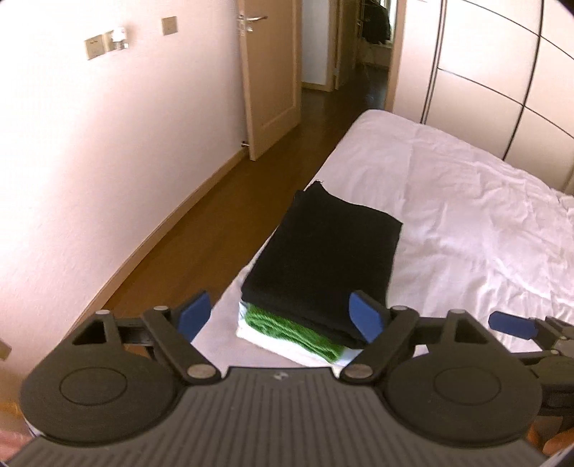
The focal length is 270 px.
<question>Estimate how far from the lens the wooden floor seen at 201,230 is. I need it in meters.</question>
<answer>1.407 m</answer>
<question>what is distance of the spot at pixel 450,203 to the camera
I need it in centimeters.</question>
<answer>67.6 cm</answer>
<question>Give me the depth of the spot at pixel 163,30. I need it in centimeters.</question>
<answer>83.4 cm</answer>
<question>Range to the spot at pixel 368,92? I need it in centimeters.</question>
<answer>289.7 cm</answer>
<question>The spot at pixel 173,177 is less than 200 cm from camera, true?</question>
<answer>Yes</answer>
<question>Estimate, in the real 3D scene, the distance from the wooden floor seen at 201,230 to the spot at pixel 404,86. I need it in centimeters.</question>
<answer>173.8 cm</answer>
